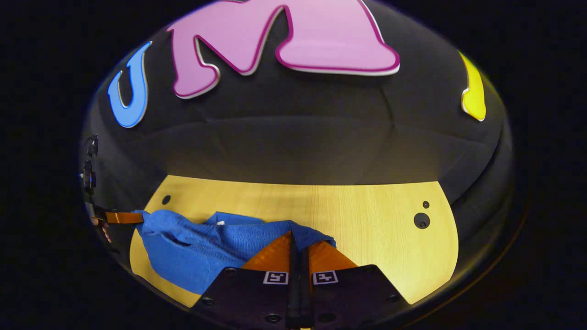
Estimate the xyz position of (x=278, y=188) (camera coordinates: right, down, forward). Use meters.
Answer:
(-0.047, 0.064, 0.419)

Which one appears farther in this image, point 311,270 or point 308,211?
point 308,211

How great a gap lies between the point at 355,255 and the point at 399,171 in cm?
25.2

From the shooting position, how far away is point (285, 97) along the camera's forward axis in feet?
0.665

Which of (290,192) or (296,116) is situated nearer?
(296,116)

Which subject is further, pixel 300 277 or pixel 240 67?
pixel 240 67

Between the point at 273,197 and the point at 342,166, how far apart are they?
205mm

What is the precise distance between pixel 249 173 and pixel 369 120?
1.109 feet

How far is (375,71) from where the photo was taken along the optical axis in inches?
5.14

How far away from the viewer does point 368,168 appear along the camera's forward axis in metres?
0.315

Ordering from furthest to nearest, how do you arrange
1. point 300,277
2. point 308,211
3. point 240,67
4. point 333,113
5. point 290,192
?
point 290,192, point 308,211, point 333,113, point 240,67, point 300,277

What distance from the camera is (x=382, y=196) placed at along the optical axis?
342mm

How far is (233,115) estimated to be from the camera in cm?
24.1

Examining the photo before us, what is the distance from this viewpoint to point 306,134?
26.0cm

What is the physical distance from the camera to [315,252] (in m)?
0.096

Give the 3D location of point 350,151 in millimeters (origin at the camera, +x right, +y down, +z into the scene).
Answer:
(112, -39, 280)

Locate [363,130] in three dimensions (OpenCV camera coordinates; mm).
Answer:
(122, -75, 230)

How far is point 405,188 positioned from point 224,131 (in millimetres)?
509

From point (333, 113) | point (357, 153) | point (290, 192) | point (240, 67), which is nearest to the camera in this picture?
point (240, 67)

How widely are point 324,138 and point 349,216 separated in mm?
214

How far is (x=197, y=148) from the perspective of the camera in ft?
1.082

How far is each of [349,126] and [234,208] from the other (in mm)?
371

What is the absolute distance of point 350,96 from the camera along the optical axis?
181 millimetres
